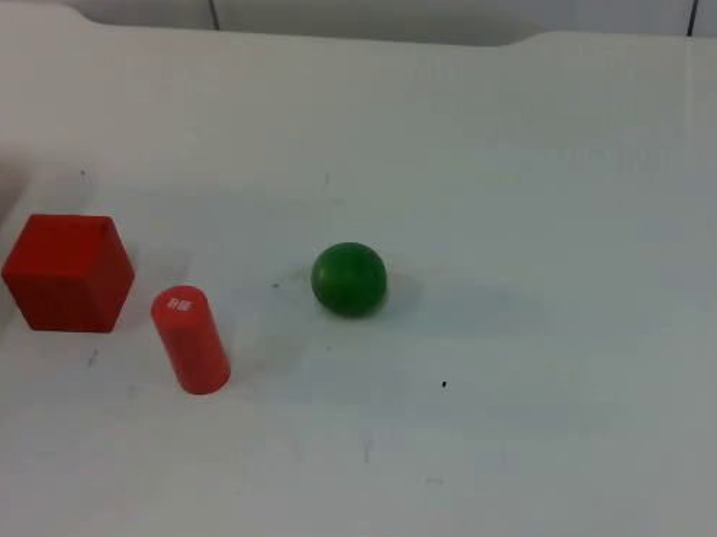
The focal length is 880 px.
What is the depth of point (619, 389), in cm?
49.6
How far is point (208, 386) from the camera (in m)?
0.49
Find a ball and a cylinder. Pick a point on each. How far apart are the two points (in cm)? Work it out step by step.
Ball: at (350, 273), depth ≈ 51.2 cm
Cylinder: at (182, 314), depth ≈ 45.7 cm
Gap in the image plane ≈ 8.4 cm
Depth gap = 51.2 - 45.7 = 5.5 cm
Straight-line distance = √(gap in the image plane² + depth gap²) = √(8.4² + 5.5²) = 10.0 cm
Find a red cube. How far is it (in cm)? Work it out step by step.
Pixel: (68, 273)
Edge pixels: (67, 215), (67, 330)
Size in pixels = 330 - 215 = 115 px
Actual size ≈ 6.7 cm
Depth = focal length · actual size / size in pixels = 880 · 6.7 / 115 = 51.3 cm
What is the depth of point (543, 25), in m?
0.74
